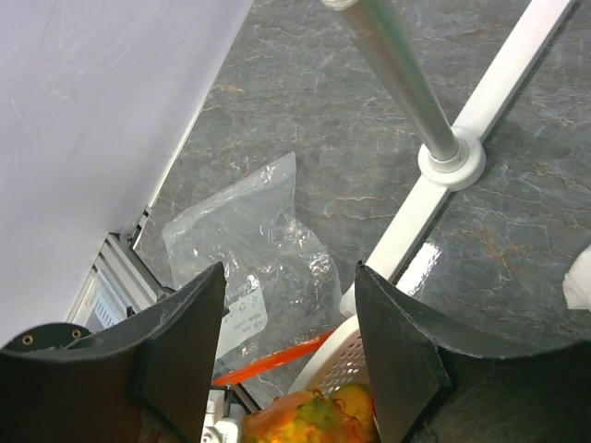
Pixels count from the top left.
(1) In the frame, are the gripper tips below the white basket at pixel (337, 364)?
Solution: No.
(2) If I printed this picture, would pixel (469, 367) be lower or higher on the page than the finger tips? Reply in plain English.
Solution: Pixel (469, 367) is lower in the picture.
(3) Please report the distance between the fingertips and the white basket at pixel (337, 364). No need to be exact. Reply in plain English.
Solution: From the fingertips, the distance to the white basket comes to 20cm.
